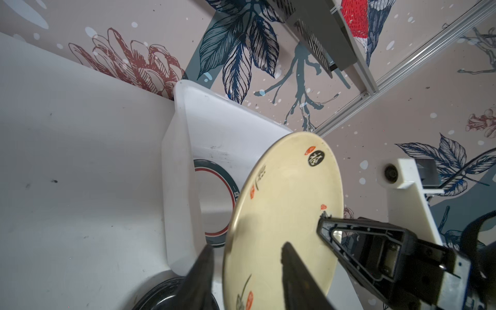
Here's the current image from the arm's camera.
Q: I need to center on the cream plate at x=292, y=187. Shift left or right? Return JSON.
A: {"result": "right"}
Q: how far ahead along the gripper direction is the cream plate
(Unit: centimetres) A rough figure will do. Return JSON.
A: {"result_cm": 7}
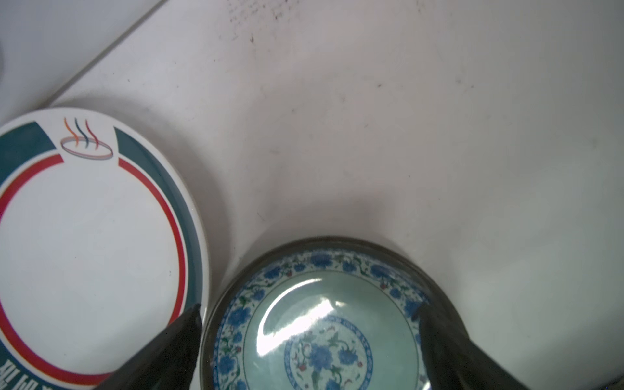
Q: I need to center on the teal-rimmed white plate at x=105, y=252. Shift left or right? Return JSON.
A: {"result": "left"}
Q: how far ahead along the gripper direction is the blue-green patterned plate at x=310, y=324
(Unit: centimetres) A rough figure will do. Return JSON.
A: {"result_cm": 2}
